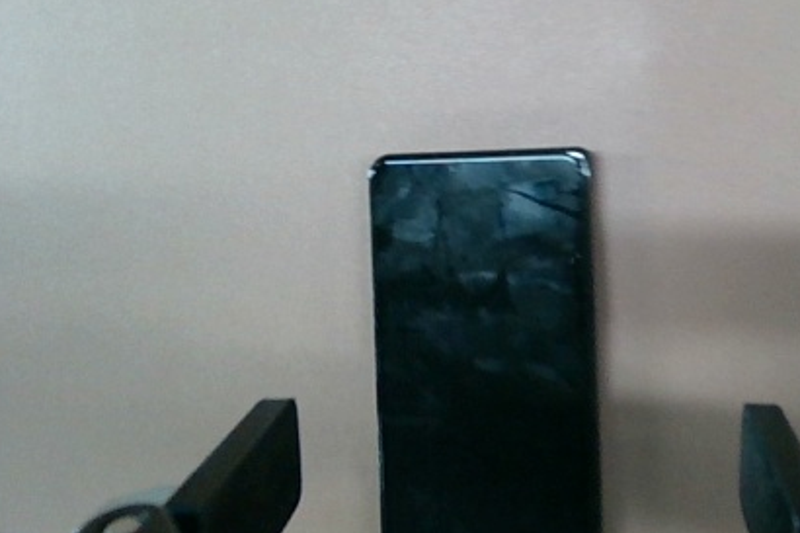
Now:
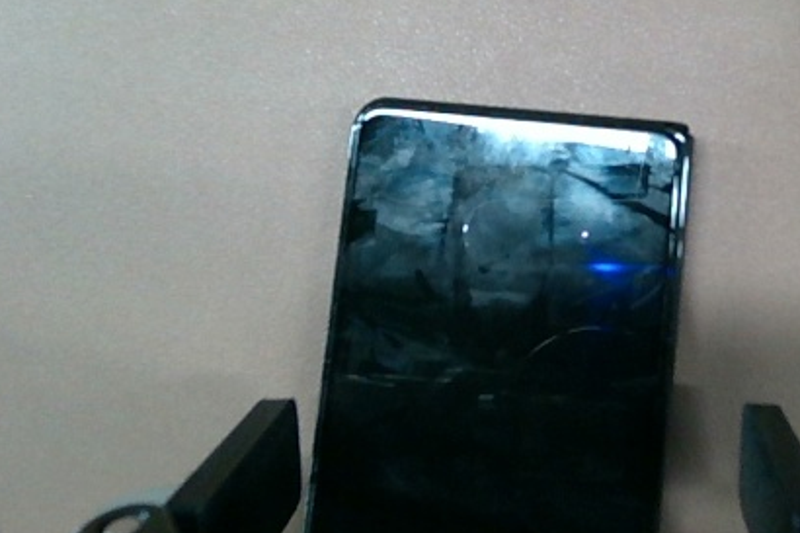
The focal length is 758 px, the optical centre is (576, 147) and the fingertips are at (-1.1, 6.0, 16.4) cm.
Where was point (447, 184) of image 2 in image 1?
[433, 207]
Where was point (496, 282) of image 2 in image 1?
[473, 266]
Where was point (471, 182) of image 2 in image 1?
[448, 204]
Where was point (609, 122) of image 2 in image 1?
[530, 152]
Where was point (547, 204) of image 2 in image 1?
[498, 211]
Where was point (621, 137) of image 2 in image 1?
[540, 159]
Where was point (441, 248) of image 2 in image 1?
[436, 249]
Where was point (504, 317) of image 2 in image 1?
[481, 287]
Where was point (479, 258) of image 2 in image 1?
[460, 252]
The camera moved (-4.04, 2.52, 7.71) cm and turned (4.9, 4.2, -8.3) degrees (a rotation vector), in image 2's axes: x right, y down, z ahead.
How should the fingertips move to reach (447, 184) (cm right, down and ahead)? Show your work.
Same point in image 1: (433, 207)
Lens distortion: small
With the camera's turn undone = (433, 207) rotated by (-4.9, -4.2, 8.3) degrees = (361, 248)
Parallax in x = 361 - 447 = -86 px
Pixels from centre = 361 - 576 = -215 px
Depth = (focal length * move right - pixels from centre * move ahead) / parallax = (758 * (-4.04) - (-215) * 7.71) / (-86) = (-3062.32 - (-1657.65)) / (-86) = -1404.67 / (-86) = 16.3 cm
Right of the camera = (x - centre x) * depth / focal length = (447 - 576) * 16.3 / 758 = -2.8 cm
Down from the camera = (y - centre y) * depth / focal length = (184 - 147) * 16.3 / 758 = 0.8 cm
From the fingertips = (right, down, depth) - fingertips = (-2.8, 0.8, 16.3) - (-1.1, 6.0, 16.4) = (-1.7, -5.2, -0.1) cm
Between the fingers? no
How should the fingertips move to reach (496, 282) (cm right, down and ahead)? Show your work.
Same point in image 1: (473, 266)
Lens distortion: small
With the camera's turn undone = (473, 266) rotated by (-4.9, -4.2, 8.3) degrees = (392, 315)
Parallax in x = 392 - 496 = -104 px
Pixels from centre = 392 - 576 = -184 px
Depth = (focal length * move right - pixels from centre * move ahead) / parallax = (758 * (-4.04) - (-184) * 7.71) / (-104) = (-3062.32 - (-1418.64)) / (-104) = -1643.68 / (-104) = 15.8 cm
Right of the camera = (x - centre x) * depth / focal length = (496 - 576) * 15.8 / 758 = -1.7 cm
Down from the camera = (y - centre y) * depth / focal length = (282 - 147) * 15.8 / 758 = 2.8 cm
From the fingertips = (right, down, depth) - fingertips = (-1.7, 2.8, 15.8) - (-1.1, 6.0, 16.4) = (-0.6, -3.2, -0.6) cm
Between the fingers? no
